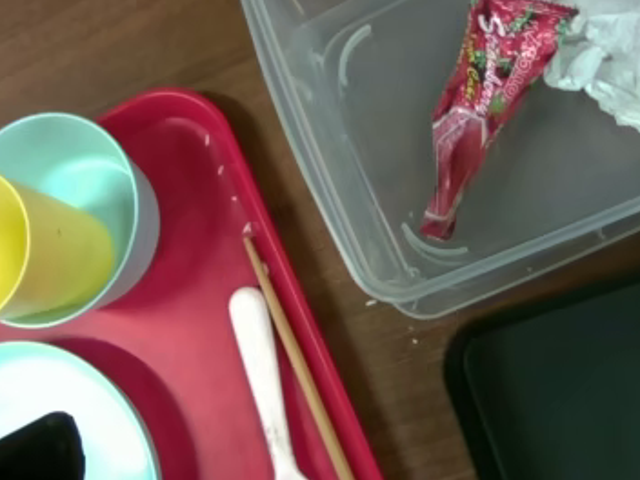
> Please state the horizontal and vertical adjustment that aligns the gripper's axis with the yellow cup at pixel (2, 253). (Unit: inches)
Left 7.9 inches, then down 3.0 inches.
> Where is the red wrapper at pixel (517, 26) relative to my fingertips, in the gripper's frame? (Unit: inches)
Right 3.1 inches, then up 1.5 inches, then forward 10.0 inches.
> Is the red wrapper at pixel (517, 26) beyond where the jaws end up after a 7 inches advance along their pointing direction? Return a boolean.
True
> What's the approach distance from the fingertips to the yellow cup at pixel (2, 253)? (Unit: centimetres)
21.5 centimetres.
